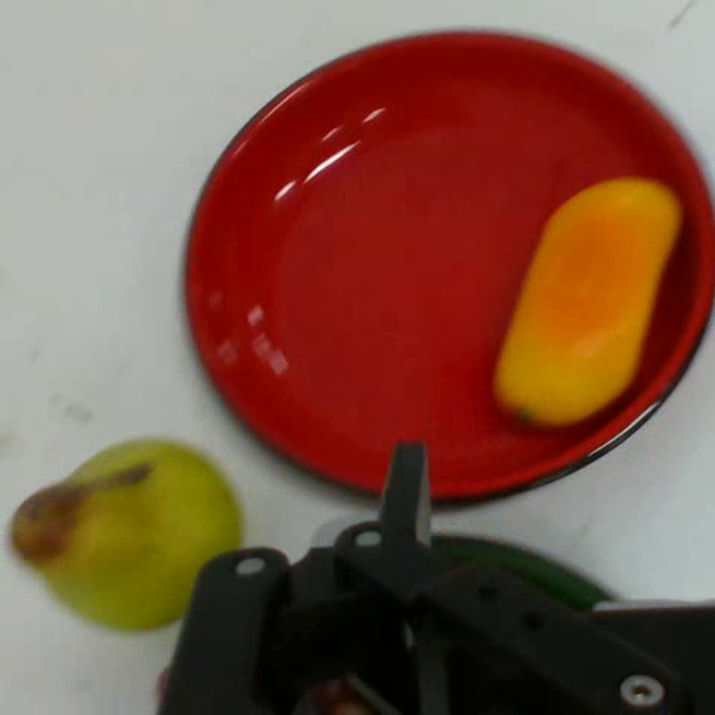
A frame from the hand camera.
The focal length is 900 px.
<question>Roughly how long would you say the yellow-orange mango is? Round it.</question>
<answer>12 cm</answer>
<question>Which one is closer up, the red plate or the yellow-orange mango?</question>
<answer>the yellow-orange mango</answer>
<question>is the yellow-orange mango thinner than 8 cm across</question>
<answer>yes</answer>
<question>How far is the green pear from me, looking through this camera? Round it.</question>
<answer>35 cm</answer>
